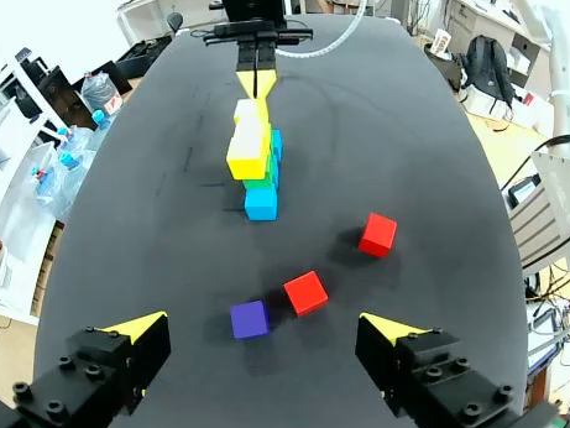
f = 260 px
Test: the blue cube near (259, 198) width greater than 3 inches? No
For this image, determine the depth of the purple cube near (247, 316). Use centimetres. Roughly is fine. The depth is 22 centimetres.
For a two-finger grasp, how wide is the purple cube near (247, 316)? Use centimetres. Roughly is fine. Something like 3 centimetres.
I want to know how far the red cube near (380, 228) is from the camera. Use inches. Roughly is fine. It's roughly 9 inches from the lens.
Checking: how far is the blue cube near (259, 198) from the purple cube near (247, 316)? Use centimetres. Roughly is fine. 12 centimetres
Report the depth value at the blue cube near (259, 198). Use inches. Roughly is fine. Its depth is about 11 inches.
